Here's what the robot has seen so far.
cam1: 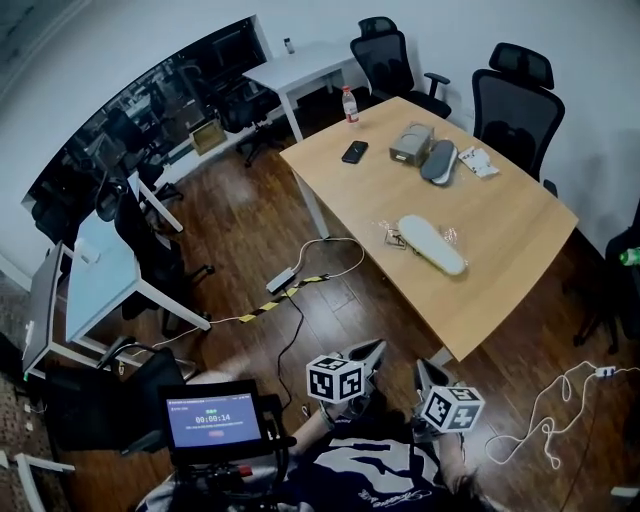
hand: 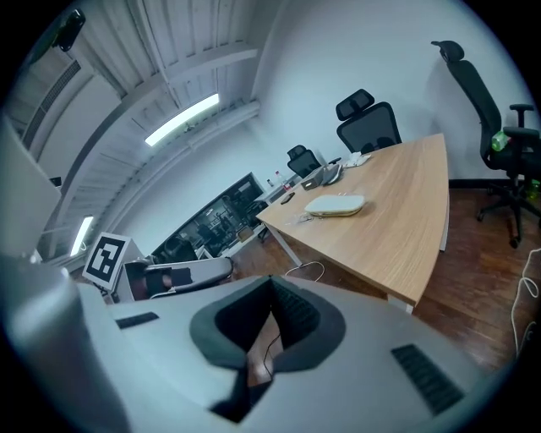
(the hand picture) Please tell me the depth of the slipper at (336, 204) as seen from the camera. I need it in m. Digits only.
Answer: 0.40
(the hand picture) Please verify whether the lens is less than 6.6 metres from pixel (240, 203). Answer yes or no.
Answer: Yes.
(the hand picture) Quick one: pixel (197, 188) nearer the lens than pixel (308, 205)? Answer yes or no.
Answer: No.
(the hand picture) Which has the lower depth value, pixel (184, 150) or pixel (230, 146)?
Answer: pixel (184, 150)
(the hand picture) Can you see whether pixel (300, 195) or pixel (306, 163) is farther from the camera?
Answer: pixel (306, 163)
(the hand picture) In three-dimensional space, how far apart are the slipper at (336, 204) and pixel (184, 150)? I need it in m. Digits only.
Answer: 2.92
